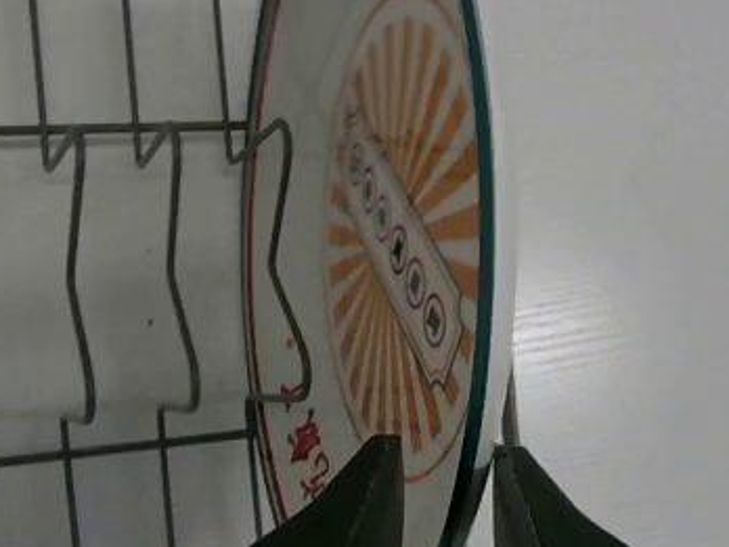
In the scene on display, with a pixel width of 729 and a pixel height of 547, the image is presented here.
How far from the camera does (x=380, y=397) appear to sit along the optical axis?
17.8 centimetres

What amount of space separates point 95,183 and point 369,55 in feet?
0.54

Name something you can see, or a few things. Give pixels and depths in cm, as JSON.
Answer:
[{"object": "orange sunburst plate", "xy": [399, 231], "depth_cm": 16.9}]

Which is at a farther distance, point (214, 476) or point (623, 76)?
point (623, 76)

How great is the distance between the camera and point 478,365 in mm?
133

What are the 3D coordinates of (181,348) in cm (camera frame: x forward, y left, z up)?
(31.4, 6.7, -2.9)

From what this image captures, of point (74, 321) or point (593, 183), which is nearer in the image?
point (74, 321)

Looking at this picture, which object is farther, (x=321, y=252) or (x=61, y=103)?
(x=61, y=103)

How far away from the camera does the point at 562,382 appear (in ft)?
1.11

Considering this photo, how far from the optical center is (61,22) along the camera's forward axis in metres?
0.32

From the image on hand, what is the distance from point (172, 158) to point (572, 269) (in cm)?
16.6

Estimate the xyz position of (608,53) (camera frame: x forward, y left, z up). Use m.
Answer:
(0.358, -0.107, 0.096)

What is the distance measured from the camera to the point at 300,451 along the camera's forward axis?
22.5 centimetres

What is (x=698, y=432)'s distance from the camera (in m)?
0.35

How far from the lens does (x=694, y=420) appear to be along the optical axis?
0.35 meters

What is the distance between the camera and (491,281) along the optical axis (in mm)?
131

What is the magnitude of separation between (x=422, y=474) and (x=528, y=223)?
0.677ft

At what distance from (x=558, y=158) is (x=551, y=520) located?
0.883 feet
